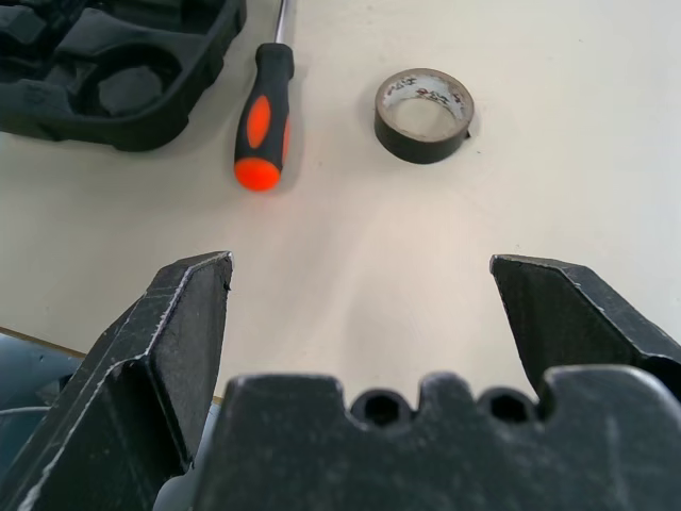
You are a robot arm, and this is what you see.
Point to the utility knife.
No utility knife visible.

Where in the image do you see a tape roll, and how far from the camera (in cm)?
(426,102), 24.1 centimetres

